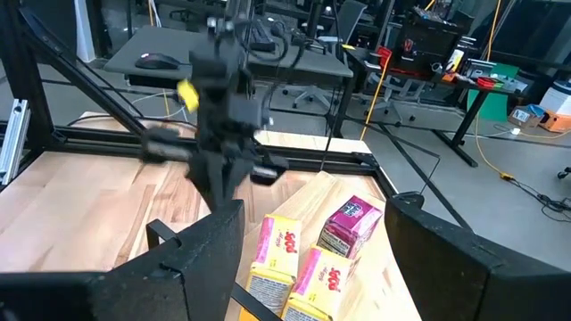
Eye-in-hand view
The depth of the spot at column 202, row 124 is 13.6 inches.
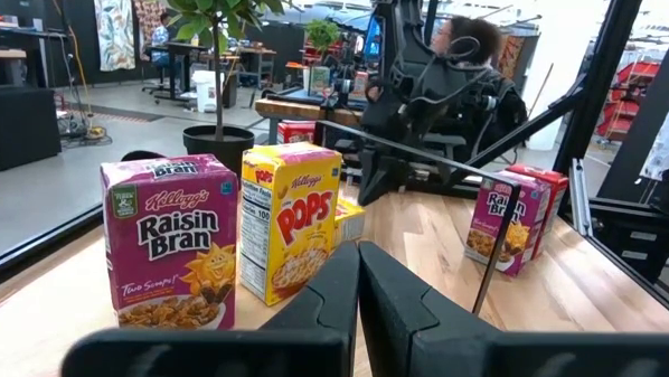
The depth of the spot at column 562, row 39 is 180.9 inches.
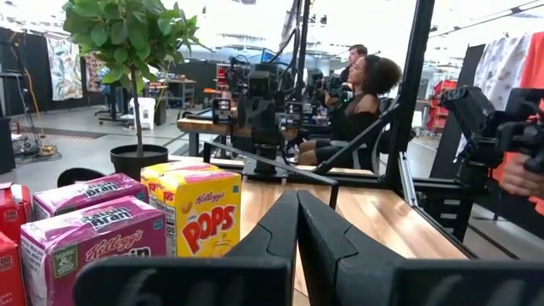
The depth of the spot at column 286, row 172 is 32.0 inches.
